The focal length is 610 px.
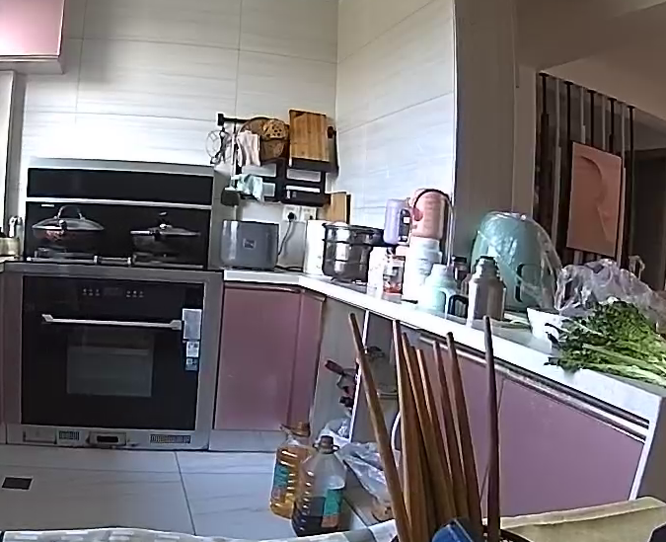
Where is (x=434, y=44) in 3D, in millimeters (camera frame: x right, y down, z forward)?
(416, -852, 2183)

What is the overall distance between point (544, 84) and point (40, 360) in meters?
3.373

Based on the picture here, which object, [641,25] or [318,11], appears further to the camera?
[318,11]

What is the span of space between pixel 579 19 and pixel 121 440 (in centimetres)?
309.7

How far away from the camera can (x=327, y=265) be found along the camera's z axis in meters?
2.485

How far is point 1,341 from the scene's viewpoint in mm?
2196

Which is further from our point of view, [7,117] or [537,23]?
[537,23]

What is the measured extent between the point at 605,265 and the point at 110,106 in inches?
94.11

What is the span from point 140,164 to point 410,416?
267.1cm

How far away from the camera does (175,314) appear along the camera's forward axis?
8.038ft

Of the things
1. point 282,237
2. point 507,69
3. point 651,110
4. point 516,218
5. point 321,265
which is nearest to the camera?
point 516,218

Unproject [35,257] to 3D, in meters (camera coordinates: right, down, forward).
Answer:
(-1.269, -0.084, 2.397)

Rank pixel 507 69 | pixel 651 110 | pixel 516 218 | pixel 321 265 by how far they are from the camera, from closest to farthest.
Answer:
pixel 516 218
pixel 507 69
pixel 321 265
pixel 651 110

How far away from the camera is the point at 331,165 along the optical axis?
315.7cm

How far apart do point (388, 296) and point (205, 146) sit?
1399 mm

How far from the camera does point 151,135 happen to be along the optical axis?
9.477 feet

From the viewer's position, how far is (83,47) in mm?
2737

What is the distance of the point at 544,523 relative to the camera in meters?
0.513

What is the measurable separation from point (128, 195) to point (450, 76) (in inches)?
61.01

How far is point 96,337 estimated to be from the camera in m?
2.350

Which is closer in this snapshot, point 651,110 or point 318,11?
point 318,11

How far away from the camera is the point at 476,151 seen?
2087 millimetres

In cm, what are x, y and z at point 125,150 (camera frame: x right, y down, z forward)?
(-99.6, -61.6, 285.2)
